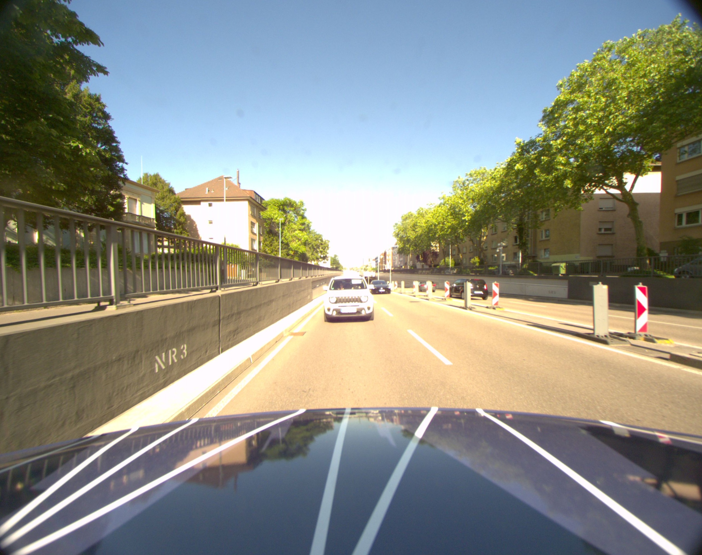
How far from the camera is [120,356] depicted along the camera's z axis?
2648mm

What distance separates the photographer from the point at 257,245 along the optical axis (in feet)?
145

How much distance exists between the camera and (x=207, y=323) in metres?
4.32

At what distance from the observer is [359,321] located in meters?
9.69

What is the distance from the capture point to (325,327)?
893 centimetres

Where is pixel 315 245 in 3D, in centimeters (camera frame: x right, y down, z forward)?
(-948, -837, 6777)

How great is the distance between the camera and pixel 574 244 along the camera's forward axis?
31997 mm

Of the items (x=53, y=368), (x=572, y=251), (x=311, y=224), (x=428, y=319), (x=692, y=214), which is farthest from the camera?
(x=311, y=224)

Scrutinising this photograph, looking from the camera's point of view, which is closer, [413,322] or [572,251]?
[413,322]

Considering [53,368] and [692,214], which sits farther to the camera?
[692,214]

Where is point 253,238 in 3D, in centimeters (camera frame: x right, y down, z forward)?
(-1636, -648, 4250)

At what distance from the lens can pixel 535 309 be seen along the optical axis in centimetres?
1272

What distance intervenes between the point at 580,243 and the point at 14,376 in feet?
139

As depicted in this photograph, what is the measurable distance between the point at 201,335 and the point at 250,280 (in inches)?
122

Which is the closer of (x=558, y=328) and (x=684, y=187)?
(x=558, y=328)

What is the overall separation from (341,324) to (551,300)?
1605cm

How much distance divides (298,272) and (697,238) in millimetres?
30289

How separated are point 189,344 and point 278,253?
139 ft

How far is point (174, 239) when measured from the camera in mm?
35091

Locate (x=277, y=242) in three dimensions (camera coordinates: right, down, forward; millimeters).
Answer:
(-13301, -6148, 45601)

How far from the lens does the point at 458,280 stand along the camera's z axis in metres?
33.7

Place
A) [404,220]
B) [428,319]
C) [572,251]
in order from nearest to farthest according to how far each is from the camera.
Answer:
[428,319] → [572,251] → [404,220]

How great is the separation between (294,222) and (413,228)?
3260cm
